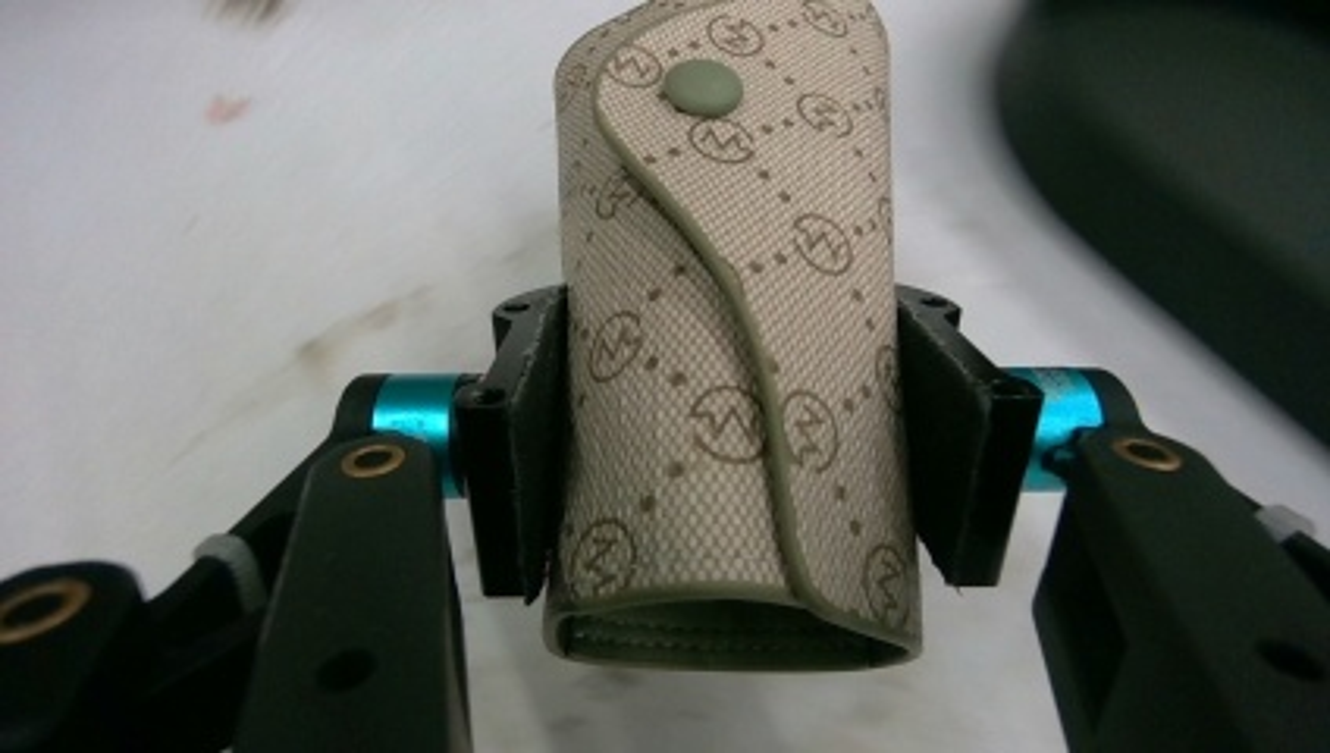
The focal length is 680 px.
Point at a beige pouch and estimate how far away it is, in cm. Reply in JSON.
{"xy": [735, 566], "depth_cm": 7.3}
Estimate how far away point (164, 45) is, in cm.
21.2
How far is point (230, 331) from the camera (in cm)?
15.8
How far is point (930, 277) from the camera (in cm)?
16.6
